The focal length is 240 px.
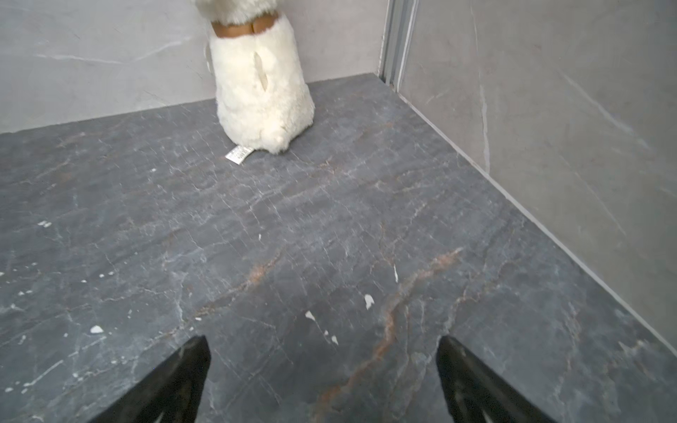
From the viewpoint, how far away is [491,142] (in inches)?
13.00

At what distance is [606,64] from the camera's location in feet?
0.693

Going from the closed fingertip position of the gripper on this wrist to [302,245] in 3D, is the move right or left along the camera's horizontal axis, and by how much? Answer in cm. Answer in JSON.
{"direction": "left", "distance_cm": 2.3}

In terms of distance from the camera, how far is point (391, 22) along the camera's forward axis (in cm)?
41.8

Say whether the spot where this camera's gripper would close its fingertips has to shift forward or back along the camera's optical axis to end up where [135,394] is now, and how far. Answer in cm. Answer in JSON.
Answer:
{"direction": "back", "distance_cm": 2.9}

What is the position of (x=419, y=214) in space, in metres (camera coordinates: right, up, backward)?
(0.096, -0.003, -0.243)

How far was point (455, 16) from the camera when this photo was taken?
34.3 centimetres

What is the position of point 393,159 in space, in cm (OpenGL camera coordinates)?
(8.5, 6.2, -29.7)

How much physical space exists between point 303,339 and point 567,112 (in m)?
0.331

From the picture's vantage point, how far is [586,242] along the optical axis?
0.243 meters

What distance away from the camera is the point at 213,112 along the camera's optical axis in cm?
37.4

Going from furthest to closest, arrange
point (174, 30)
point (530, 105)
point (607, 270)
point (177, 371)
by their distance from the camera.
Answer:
point (174, 30) > point (530, 105) > point (607, 270) > point (177, 371)

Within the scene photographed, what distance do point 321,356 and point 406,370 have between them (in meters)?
0.058

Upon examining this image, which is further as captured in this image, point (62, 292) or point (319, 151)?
point (319, 151)

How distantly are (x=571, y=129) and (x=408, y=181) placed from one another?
0.167 meters

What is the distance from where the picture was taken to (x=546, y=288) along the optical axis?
0.639 feet

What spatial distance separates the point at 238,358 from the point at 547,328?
0.227 m

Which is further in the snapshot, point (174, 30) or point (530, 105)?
point (174, 30)

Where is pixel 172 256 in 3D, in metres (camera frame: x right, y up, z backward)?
(-0.139, -0.038, -0.215)

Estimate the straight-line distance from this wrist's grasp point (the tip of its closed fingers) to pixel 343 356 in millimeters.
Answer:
84

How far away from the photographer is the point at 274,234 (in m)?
0.229

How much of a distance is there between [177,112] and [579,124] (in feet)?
1.676

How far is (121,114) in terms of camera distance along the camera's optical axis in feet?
1.223

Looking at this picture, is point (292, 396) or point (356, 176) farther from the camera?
point (356, 176)

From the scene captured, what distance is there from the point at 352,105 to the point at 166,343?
36.0 cm

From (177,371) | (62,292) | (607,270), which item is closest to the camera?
(177,371)

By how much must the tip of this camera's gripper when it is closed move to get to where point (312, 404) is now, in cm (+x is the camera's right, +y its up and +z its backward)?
(-0.9, -6.3, -5.4)
